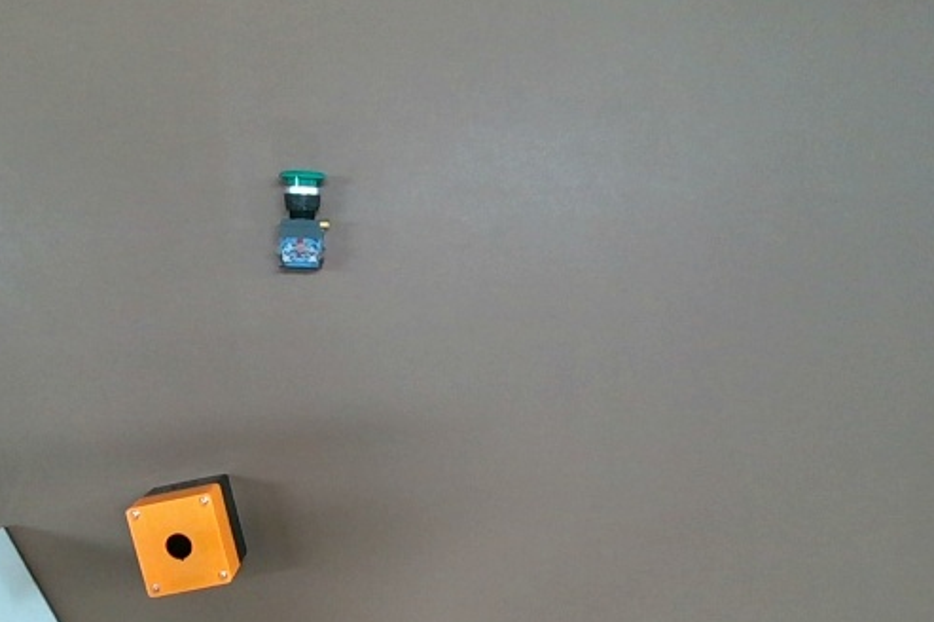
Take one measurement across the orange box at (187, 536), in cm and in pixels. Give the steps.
Physical size ≈ 8.7 cm
Opposite edges: (134, 550), (239, 524)
Apparent size = √((239 − 134)² + (550 − 524)²) = 108 px
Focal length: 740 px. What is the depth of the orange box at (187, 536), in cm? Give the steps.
Depth = focal length × physical size ÷ apparent size = 740 × 8.7 ÷ 108 = 59.6 cm
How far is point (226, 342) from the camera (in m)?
0.633
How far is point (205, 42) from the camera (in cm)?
59.6
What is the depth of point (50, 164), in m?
0.613
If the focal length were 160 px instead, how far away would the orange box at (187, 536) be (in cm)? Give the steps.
Depth = focal length × physical size ÷ apparent size = 160 × 8.7 ÷ 108 = 12.9 cm
